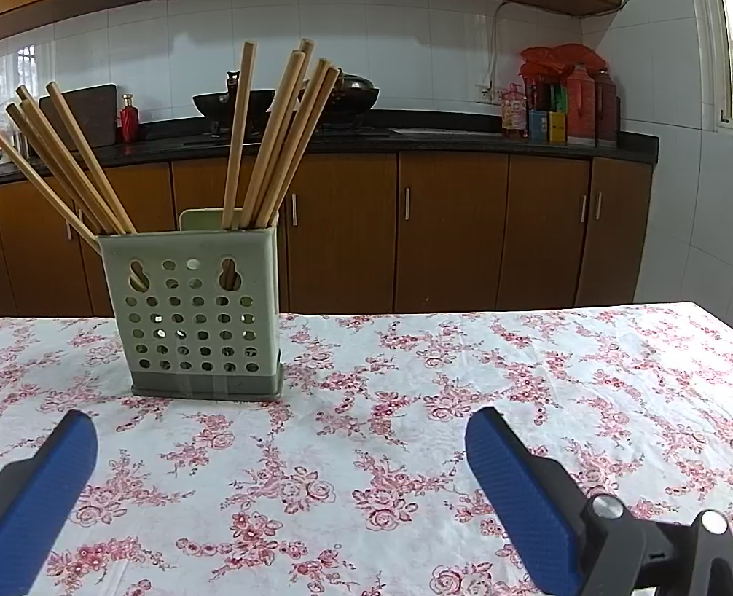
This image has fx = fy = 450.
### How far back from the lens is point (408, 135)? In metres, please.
1.56

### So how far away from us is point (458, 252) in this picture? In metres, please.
1.58

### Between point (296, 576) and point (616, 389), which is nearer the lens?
point (296, 576)

